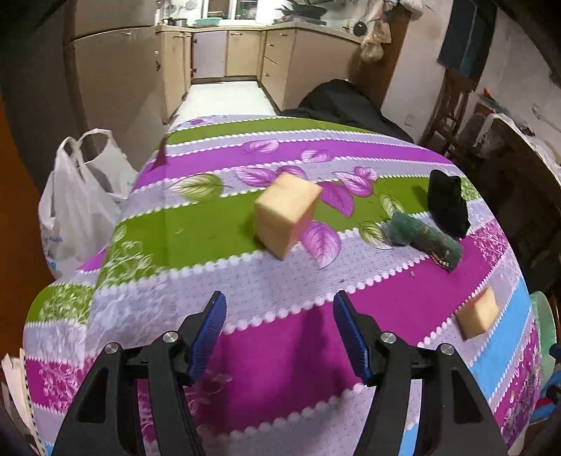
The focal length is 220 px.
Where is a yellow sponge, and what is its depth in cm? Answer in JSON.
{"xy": [285, 208], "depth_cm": 13.4}
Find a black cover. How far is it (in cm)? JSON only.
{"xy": [337, 102], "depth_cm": 98.9}
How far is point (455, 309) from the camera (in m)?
0.15
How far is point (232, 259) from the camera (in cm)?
15.2
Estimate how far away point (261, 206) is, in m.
0.14
